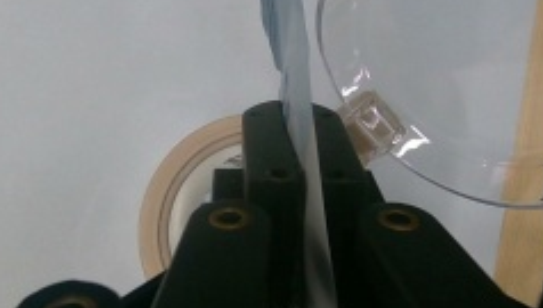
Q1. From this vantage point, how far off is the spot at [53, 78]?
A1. about 0.248 m

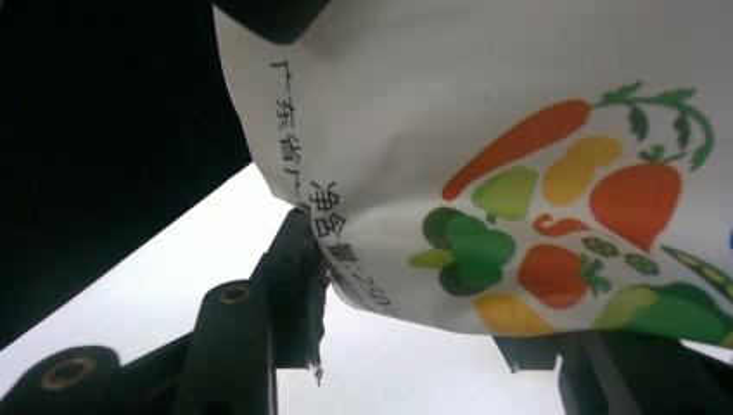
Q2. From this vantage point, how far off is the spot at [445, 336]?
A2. about 0.231 m

